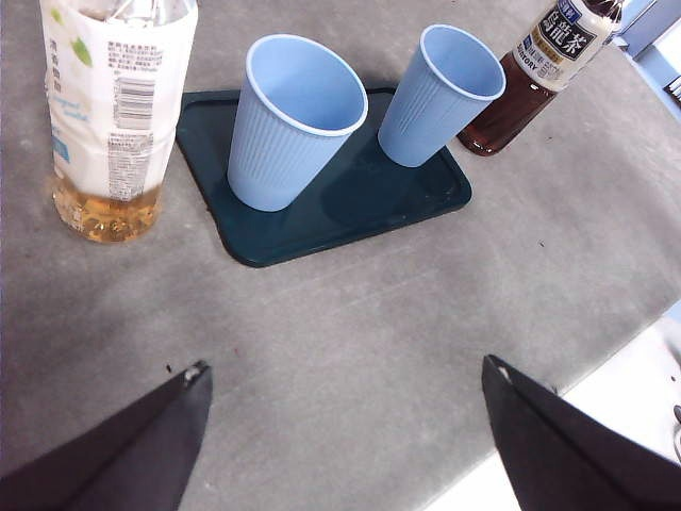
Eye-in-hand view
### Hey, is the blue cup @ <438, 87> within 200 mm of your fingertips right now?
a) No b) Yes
a)

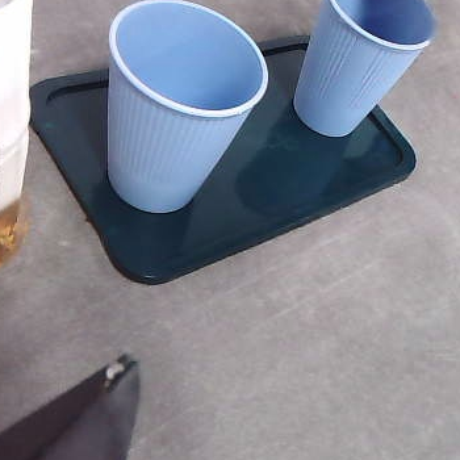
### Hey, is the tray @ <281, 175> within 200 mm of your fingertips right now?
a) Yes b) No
b)

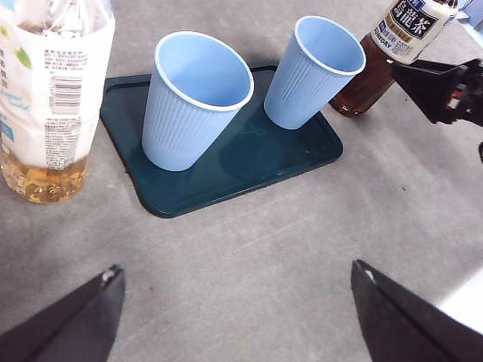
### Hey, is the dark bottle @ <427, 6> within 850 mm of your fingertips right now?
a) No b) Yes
b)

